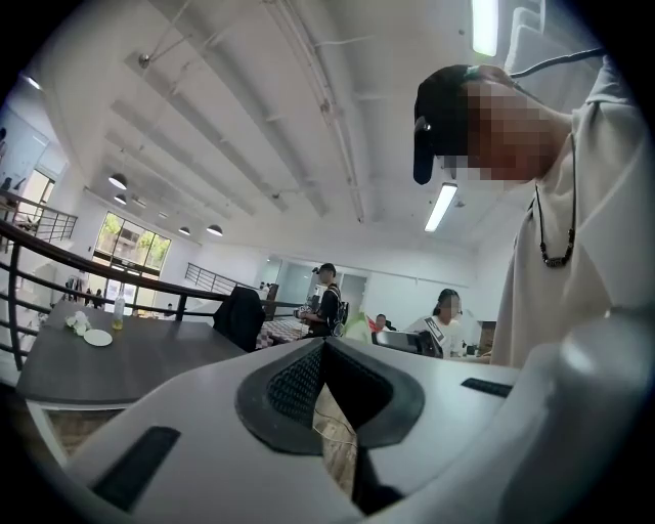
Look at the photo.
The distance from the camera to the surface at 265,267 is 523 cm.
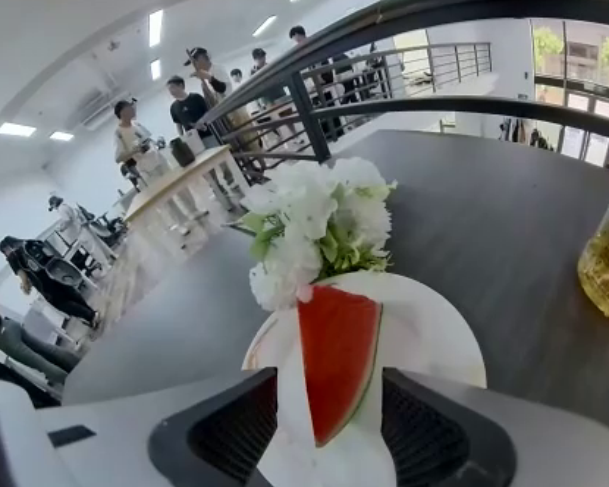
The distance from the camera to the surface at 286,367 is 14 cm.
